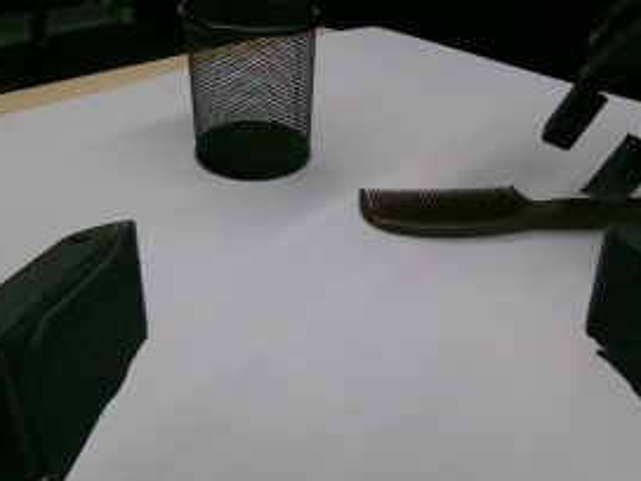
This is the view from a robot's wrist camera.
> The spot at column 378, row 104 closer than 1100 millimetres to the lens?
Yes
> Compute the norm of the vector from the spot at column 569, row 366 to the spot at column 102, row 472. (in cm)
The spot at column 569, row 366 and the spot at column 102, row 472 sit about 19.9 centimetres from each other.
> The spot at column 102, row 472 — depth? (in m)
The spot at column 102, row 472 lies at roughly 0.180 metres from the camera.
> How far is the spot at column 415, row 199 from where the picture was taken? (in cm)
The range from the camera to the spot at column 415, row 199 is 32.8 centimetres.
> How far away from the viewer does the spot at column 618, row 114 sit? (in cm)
Looking through the camera, the spot at column 618, row 114 is about 49.1 centimetres away.
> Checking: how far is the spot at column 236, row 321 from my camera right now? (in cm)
The range from the camera to the spot at column 236, row 321 is 24.2 centimetres.
